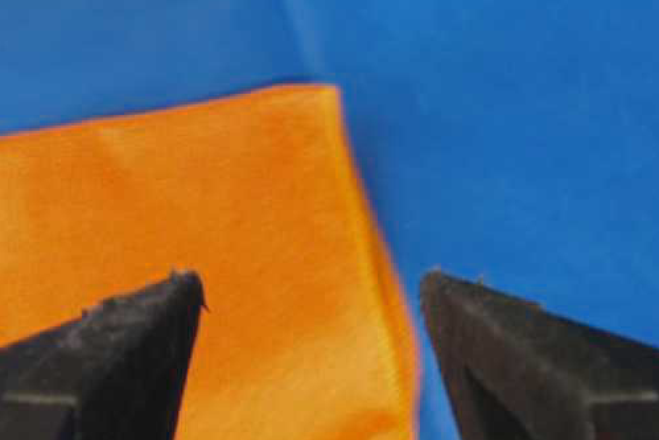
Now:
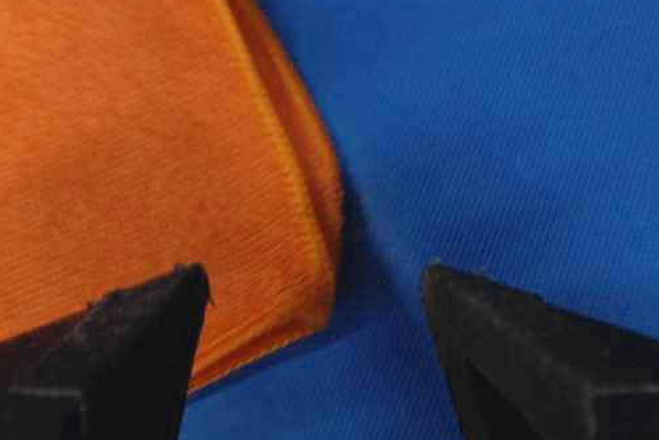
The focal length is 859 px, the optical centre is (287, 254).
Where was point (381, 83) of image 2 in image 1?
hidden
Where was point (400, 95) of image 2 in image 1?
hidden
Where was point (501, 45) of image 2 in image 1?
[541, 288]
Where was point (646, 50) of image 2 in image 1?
[635, 315]
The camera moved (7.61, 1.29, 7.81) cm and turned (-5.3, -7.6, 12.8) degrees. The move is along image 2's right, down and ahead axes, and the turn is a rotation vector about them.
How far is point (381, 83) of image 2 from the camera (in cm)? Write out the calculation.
Match in image 1: hidden, so can't triangulate
Depth ≈ 22.2 cm
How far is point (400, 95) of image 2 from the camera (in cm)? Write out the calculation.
Match in image 1: hidden, so can't triangulate
Depth ≈ 22.0 cm
